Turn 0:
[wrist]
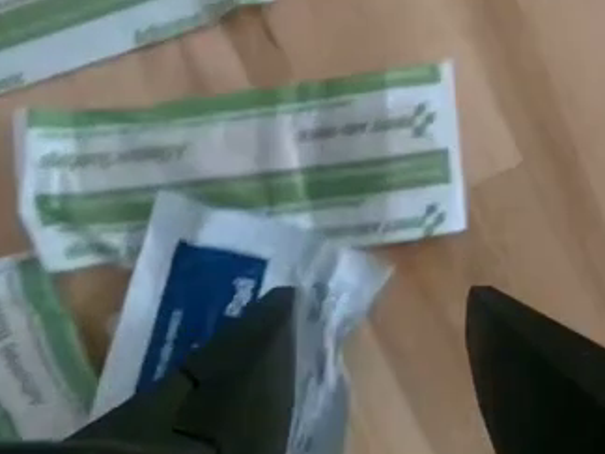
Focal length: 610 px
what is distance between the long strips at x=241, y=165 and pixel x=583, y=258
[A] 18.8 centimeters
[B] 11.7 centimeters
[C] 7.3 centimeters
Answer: [C] 7.3 centimeters
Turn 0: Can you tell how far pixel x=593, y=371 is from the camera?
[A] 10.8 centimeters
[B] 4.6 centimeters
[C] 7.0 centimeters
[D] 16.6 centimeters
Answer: [C] 7.0 centimeters
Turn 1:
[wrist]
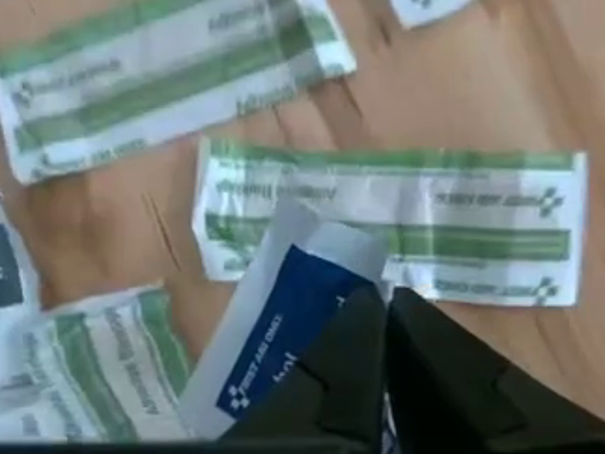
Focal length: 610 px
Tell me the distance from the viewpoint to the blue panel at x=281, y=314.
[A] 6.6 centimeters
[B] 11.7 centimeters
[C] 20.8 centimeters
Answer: [B] 11.7 centimeters
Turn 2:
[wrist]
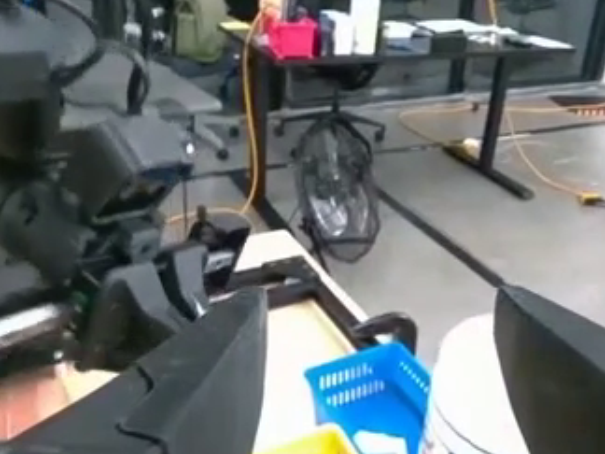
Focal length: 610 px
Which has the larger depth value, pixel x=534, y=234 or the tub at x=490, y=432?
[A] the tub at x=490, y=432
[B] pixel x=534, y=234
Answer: [B] pixel x=534, y=234
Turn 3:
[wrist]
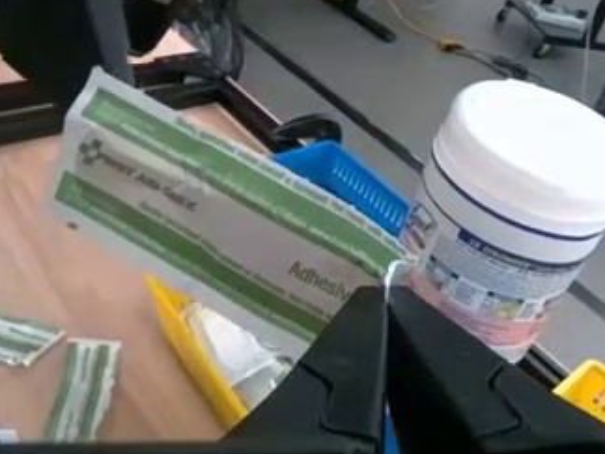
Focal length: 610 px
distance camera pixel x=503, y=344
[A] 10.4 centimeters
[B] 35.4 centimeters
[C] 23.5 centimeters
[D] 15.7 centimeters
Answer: [B] 35.4 centimeters
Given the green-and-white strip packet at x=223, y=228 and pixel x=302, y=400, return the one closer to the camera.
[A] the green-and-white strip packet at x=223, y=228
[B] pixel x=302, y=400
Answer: [B] pixel x=302, y=400
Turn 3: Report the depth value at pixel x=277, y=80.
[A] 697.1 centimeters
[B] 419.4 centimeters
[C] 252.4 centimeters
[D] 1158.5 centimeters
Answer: [C] 252.4 centimeters
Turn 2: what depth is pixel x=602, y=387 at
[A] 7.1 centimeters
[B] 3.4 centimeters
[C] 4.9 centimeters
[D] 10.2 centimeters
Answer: [A] 7.1 centimeters
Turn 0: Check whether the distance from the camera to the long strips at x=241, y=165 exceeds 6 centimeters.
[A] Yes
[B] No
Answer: [A] Yes
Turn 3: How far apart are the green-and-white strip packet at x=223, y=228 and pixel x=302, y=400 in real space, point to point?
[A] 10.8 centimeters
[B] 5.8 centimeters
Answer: [B] 5.8 centimeters
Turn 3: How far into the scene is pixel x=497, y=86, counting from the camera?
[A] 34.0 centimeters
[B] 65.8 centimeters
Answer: [A] 34.0 centimeters
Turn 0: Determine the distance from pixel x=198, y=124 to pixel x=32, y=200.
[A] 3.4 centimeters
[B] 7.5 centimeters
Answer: [A] 3.4 centimeters
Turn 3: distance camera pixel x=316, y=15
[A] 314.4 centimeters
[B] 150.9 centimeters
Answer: [A] 314.4 centimeters
